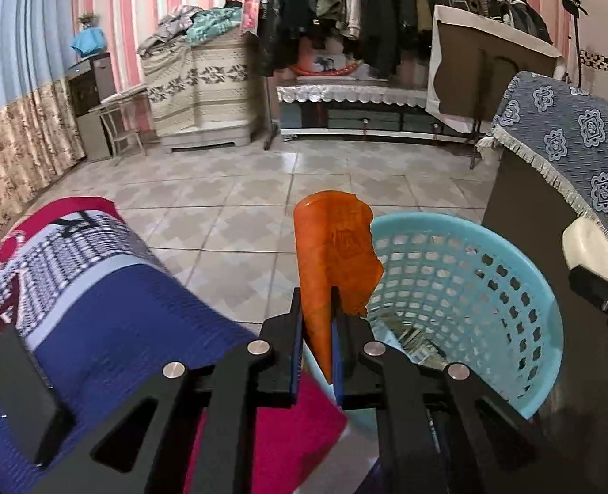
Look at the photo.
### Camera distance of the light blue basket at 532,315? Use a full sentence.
Seen from the camera, the light blue basket at 532,315 lies at a depth of 0.204 metres.

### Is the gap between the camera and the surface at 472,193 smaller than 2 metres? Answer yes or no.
yes

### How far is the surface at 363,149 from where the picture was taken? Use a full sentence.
From the lens, the surface at 363,149 is about 1.677 metres away.

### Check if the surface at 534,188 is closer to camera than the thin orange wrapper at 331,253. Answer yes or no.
no

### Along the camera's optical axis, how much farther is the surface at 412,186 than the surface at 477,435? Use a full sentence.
From the viewpoint, the surface at 412,186 is farther than the surface at 477,435 by approximately 1.265 metres.

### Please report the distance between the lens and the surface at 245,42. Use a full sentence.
The surface at 245,42 sits 1.320 metres from the camera.

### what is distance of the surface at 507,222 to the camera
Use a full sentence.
The surface at 507,222 has a depth from the camera of 0.620 metres.

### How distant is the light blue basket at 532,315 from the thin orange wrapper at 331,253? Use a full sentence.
Taking depth into account, the thin orange wrapper at 331,253 and the light blue basket at 532,315 are 0.257 metres apart.

